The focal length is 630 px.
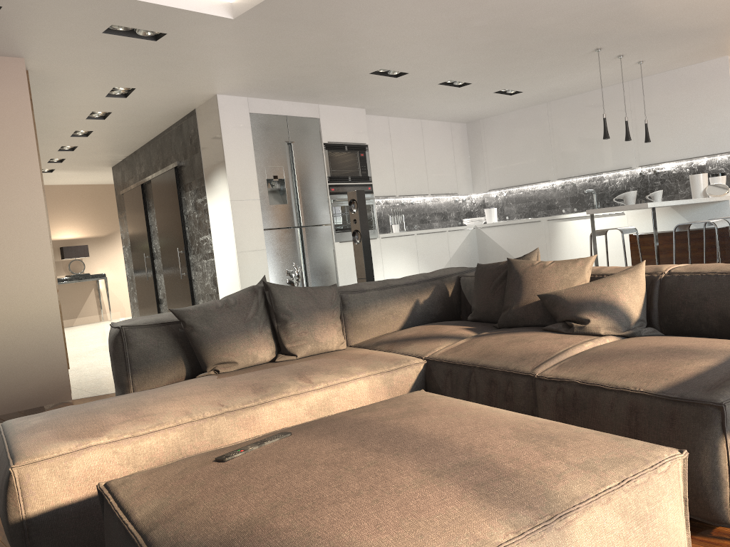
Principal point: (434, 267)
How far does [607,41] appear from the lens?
224 inches

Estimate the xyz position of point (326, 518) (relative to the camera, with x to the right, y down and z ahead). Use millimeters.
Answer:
(-202, 470, 1169)

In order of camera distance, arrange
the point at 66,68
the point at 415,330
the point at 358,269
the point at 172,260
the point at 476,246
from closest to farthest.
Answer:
the point at 415,330
the point at 358,269
the point at 66,68
the point at 172,260
the point at 476,246

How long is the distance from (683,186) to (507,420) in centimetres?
663

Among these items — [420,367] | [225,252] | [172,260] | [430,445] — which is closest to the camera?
[430,445]

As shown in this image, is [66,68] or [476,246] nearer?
[66,68]

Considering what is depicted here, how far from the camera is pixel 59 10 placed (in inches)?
148

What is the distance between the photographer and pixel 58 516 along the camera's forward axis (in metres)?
1.91

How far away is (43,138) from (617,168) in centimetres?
676

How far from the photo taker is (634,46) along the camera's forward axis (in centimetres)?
596

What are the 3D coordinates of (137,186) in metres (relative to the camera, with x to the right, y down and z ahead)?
(-4.05, -1.10, 8.56)

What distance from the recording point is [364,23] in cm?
455

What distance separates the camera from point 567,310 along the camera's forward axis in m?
2.73

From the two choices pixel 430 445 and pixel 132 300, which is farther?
pixel 132 300

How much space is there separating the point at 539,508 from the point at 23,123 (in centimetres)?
479

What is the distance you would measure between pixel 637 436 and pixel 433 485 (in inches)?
35.2

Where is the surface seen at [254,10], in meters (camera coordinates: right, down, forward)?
(-1.17, -1.67, 4.07)

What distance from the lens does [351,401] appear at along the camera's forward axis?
253 centimetres

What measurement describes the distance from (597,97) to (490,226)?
2.18m

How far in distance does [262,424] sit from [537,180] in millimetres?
6758

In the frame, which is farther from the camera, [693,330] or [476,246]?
[476,246]

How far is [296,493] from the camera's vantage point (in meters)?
1.29

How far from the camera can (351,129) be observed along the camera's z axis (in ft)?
23.9
